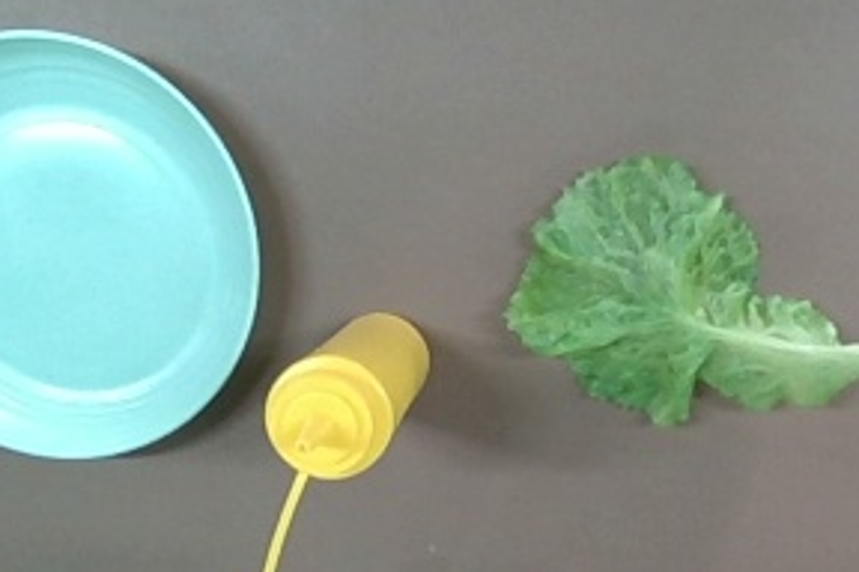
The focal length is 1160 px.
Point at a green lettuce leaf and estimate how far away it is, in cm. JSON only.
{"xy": [639, 296], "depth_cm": 54.2}
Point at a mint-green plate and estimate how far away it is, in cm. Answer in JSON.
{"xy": [49, 242], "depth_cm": 55.5}
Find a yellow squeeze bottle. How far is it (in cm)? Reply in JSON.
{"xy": [335, 406], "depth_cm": 42.1}
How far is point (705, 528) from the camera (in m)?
0.589
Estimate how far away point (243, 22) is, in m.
0.535
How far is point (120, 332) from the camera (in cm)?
56.3
